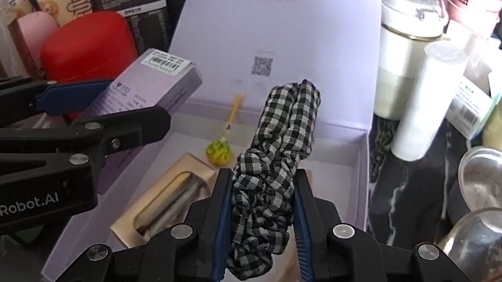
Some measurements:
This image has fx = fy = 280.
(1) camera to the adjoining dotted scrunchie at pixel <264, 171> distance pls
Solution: about 0.106 metres
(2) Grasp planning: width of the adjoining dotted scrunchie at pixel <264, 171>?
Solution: about 0.024 metres
